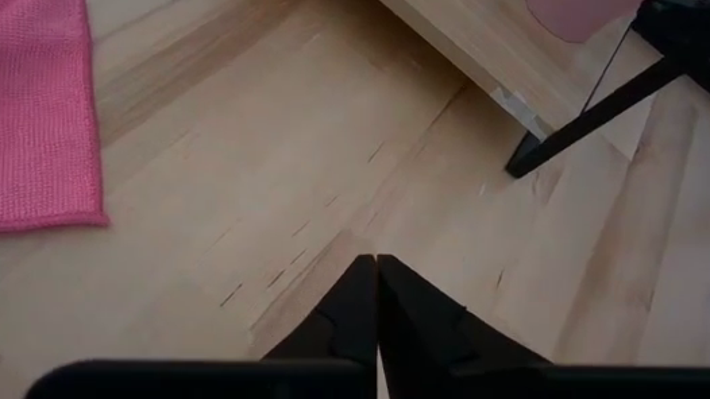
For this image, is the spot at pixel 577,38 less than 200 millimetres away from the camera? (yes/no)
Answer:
no
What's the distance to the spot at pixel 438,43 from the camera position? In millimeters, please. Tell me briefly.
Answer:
In this image, the depth of the spot at pixel 438,43 is roughly 262 millimetres.
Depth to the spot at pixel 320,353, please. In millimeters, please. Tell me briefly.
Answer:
The camera is separated from the spot at pixel 320,353 by 60 millimetres.
